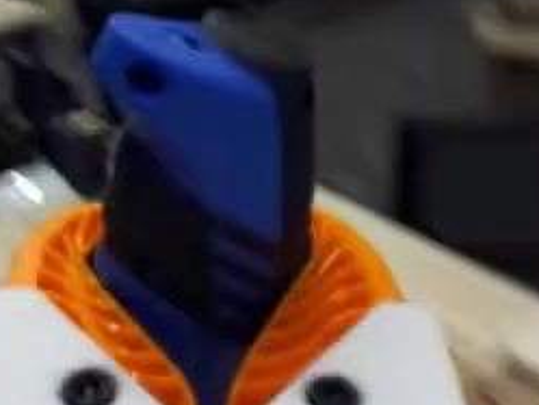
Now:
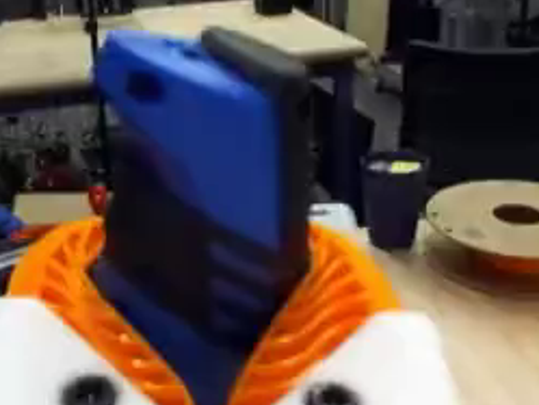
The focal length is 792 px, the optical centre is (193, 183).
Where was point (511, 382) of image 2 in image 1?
hidden
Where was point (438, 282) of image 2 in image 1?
hidden
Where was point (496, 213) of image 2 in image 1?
hidden
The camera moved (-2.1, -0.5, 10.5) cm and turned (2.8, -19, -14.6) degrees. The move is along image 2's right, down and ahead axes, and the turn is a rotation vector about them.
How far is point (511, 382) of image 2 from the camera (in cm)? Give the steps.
Match in image 1: hidden, so can't triangulate
Depth by eye ≈ 69.5 cm
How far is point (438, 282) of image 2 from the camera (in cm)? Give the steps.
Match in image 1: hidden, so can't triangulate
Depth by eye ≈ 85.9 cm
